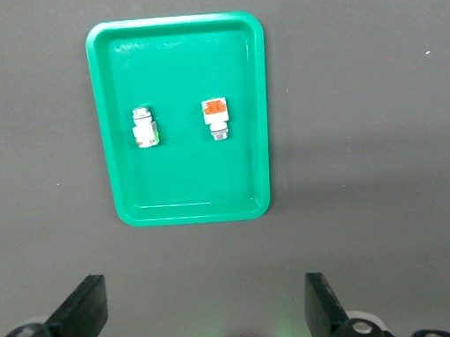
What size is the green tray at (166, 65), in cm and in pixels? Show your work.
Real size ≈ 32.9 cm
Edges: (172, 17), (188, 223)
Size in pixels = √((188 - 172)² + (223 - 17)²) = 207 px
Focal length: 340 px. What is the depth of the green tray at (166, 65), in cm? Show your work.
Distance from the camera = focal length · real size / size in pixels = 340 · 32.9 / 207 = 54.0 cm
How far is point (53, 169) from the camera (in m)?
0.587
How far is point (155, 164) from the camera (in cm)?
58.5
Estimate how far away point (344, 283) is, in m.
0.661
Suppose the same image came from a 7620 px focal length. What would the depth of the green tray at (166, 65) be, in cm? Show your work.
Distance from the camera = focal length · real size / size in pixels = 7620 · 32.9 / 207 = 1211.1 cm
